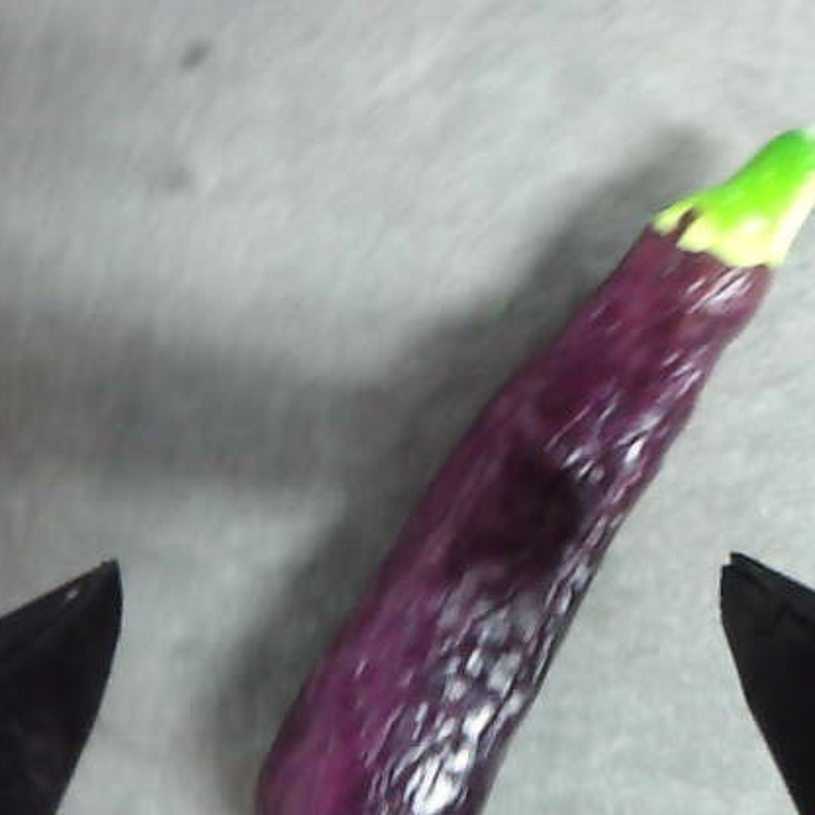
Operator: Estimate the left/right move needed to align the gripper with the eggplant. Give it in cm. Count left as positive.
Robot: -1.7
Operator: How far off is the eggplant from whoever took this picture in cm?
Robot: 16.1
